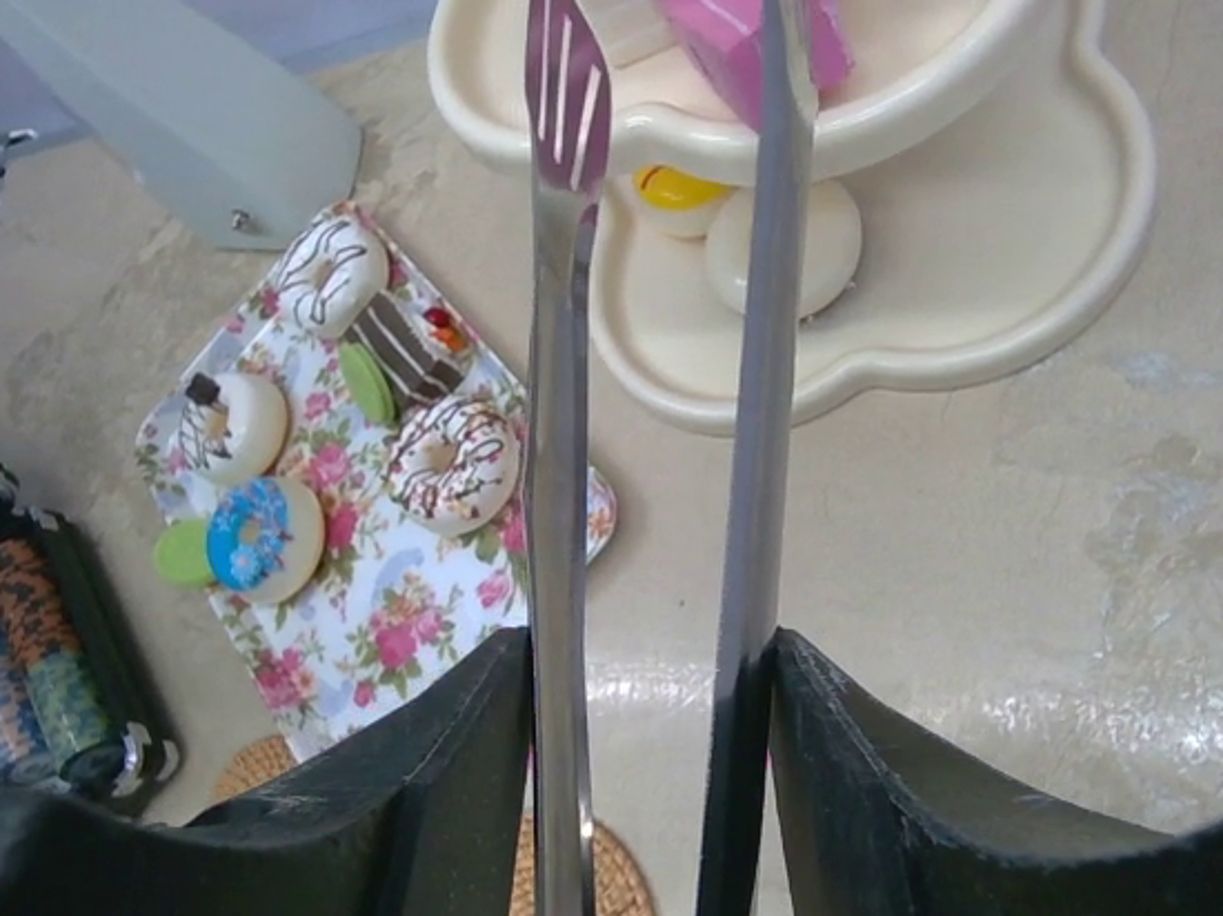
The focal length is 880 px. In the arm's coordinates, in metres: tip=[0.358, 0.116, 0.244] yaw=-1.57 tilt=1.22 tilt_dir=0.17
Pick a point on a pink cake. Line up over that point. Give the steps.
Pink cake: pixel (712, 45)
Spot straight below the gripper: (887, 742)
Offset right in the picture ≈ -0.001 m
Offset up in the picture ≈ 0.172 m
Picture right, in the arm's axes = (cos(yaw), sin(yaw)) = (cos(-1.57), sin(-1.57)) = (0.001, -1.000)
Picture up, in the arm's axes = (-sin(yaw), cos(yaw)) = (1.000, 0.001)
Move = offset right × picture right + offset up × picture up = -0.001 × (0.001, -1.000) + 0.172 × (1.000, 0.001) = (0.172, 0.001) m
Goal = tip + move = (0.358, 0.116) + (0.172, 0.001) = (0.530, 0.117) m
Length of the move = √(0.172² + 0.001²) = 0.172 m
Lined up already (within 0.02 m)? 0.172 ≥ 0.02, so no
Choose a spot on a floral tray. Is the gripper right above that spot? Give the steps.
Floral tray: pixel (401, 601)
Spot straight below the gripper: (887, 742)
Offset right in the picture ≈ -0.239 m
Offset up in the picture ≈ 0.078 m
Picture right, in the arm's axes = (cos(yaw), sin(yaw)) = (cos(-1.57), sin(-1.57)) = (0.001, -1.000)
Picture up, in the arm's axes = (-sin(yaw), cos(yaw)) = (1.000, 0.001)
Move = offset right × picture right + offset up × picture up = -0.239 × (0.001, -1.000) + 0.078 × (1.000, 0.001) = (0.078, 0.239) m
Goal = tip + move = (0.358, 0.116) + (0.078, 0.239) = (0.436, 0.355) m
Length of the move = √(0.078² + 0.239²) = 0.251 m
Lined up (within 0.02 m)? 0.251 ≥ 0.02, so no
